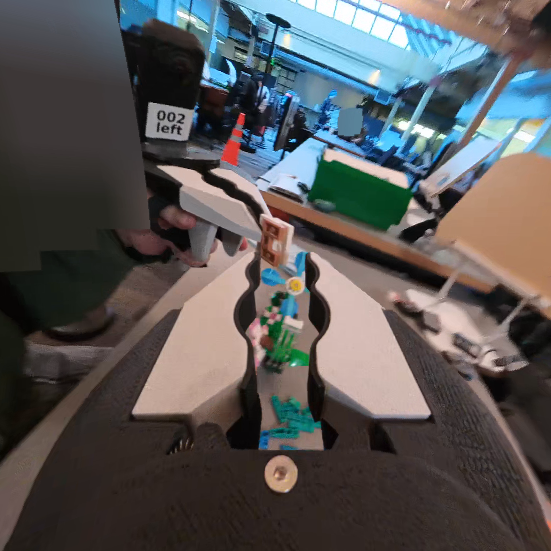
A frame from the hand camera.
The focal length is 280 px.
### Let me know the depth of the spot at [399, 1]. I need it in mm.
4711 millimeters

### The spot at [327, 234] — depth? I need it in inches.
32.0 inches

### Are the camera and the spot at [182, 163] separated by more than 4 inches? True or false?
True

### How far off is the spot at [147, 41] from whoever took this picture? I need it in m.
0.199 meters

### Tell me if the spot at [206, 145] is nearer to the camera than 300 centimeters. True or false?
False

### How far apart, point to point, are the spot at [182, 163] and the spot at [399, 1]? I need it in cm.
671.8 centimeters

